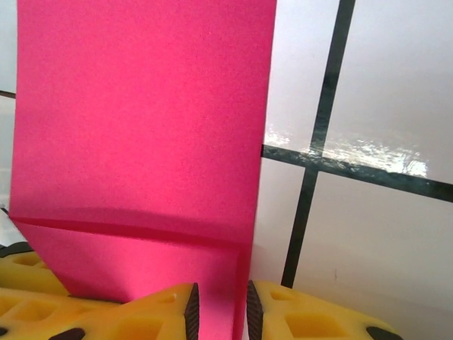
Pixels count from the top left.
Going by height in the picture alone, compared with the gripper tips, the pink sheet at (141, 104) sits higher.
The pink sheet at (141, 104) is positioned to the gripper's left.
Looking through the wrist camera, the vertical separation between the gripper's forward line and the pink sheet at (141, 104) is 4.9 cm up.
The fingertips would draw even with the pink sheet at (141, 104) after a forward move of 4.9 cm.
